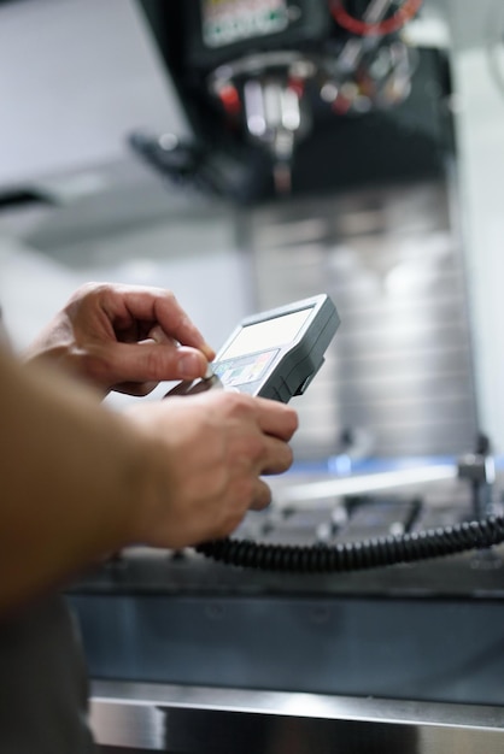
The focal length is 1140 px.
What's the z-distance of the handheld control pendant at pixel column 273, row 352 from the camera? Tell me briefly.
Maybe 89.2 centimeters.

